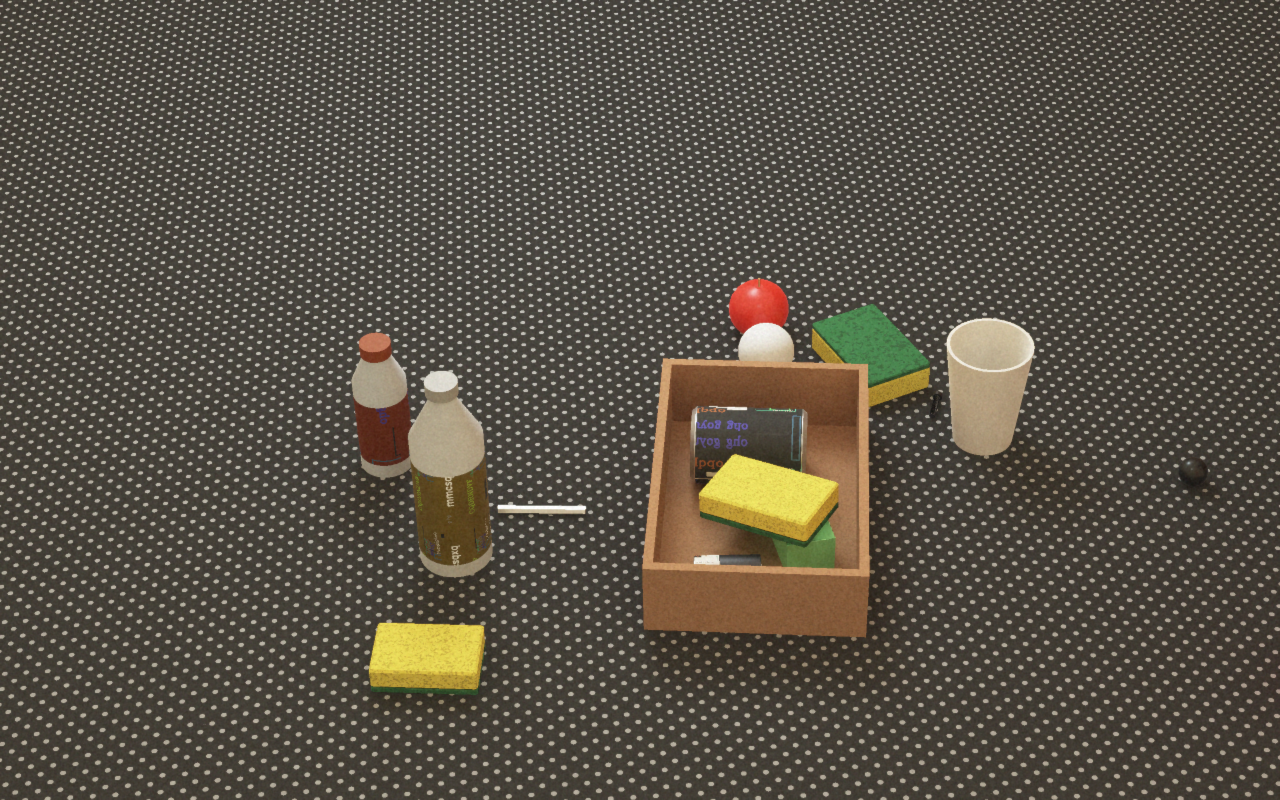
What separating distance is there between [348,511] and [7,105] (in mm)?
877

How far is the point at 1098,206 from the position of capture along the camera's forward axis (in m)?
2.686

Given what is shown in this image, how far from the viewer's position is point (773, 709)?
2.106 m

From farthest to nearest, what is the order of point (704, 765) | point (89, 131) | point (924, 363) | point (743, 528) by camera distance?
1. point (89, 131)
2. point (924, 363)
3. point (743, 528)
4. point (704, 765)

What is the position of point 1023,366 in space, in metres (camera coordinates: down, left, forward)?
(-0.032, -0.363, 2.290)

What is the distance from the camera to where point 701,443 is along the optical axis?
7.495ft

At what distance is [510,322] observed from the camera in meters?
2.543

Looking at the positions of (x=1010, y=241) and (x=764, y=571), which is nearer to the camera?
(x=764, y=571)

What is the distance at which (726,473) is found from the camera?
7.369ft

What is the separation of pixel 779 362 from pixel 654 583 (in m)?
0.317

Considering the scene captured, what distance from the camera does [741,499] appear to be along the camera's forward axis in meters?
2.211

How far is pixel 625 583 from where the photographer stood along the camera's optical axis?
2.233 metres

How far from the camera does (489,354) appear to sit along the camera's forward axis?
250.2 centimetres

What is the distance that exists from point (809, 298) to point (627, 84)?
474 millimetres

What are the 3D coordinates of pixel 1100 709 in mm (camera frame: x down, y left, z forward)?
(268, -399, 2099)

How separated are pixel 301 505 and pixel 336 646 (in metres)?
0.198

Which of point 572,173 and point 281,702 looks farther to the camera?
point 572,173
